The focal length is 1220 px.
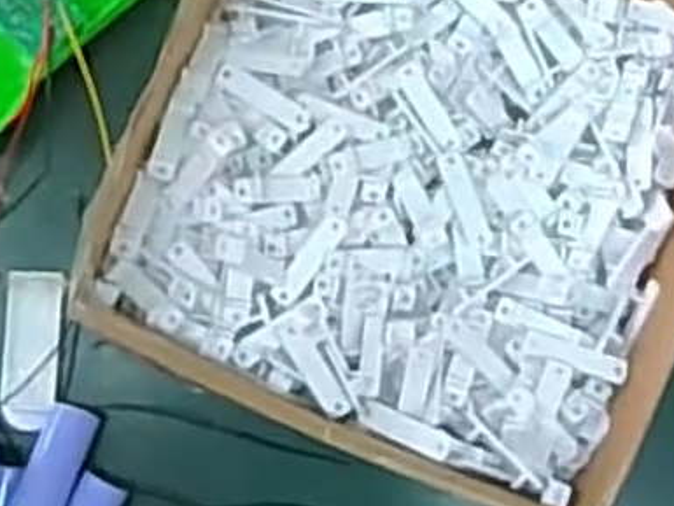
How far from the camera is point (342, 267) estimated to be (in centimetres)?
43.4

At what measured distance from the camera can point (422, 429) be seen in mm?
416

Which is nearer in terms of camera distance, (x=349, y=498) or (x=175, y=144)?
(x=175, y=144)

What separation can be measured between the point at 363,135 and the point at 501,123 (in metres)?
0.05

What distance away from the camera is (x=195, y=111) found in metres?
0.43

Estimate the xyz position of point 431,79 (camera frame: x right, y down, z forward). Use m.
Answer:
(0.036, -0.066, 0.457)

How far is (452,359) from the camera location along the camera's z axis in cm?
43.4

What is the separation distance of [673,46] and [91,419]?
0.26 meters

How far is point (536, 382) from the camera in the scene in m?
0.43

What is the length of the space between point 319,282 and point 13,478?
0.13 m

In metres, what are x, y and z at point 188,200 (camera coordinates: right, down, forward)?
(-0.052, -0.019, 0.428)

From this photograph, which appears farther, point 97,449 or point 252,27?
point 97,449

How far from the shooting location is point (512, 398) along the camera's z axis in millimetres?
428

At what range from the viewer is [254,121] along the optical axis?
0.43 metres

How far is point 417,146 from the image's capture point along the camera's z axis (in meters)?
0.45

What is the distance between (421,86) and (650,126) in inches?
3.42

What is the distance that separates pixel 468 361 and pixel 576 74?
0.12 metres

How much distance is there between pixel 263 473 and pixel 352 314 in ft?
0.28

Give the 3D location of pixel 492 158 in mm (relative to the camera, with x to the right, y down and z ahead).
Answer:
(58, -35, 450)

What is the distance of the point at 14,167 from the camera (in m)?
0.47
